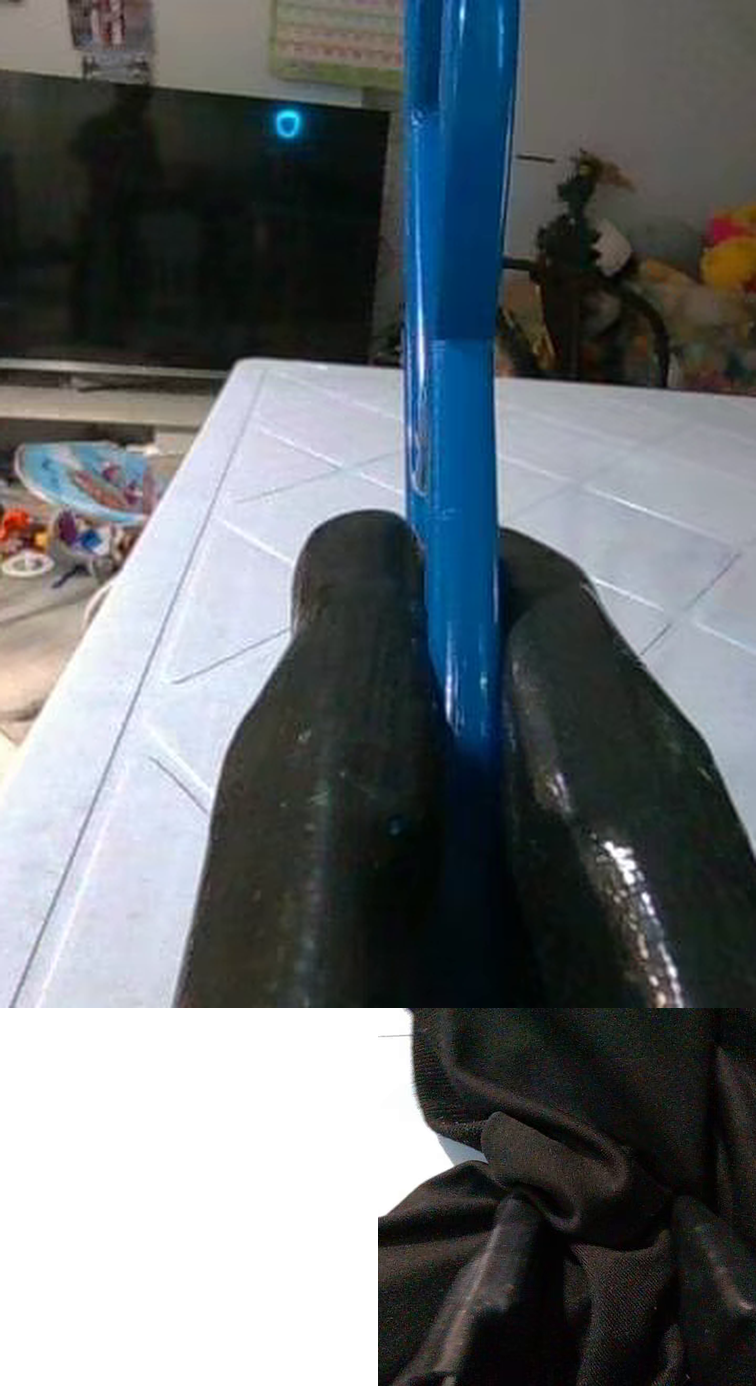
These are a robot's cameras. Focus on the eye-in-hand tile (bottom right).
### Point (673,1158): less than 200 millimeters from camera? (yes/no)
yes

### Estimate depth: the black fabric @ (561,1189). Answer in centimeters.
about 7.8 centimeters

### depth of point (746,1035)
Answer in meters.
about 0.085 meters

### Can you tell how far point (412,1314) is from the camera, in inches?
about 2.9 inches

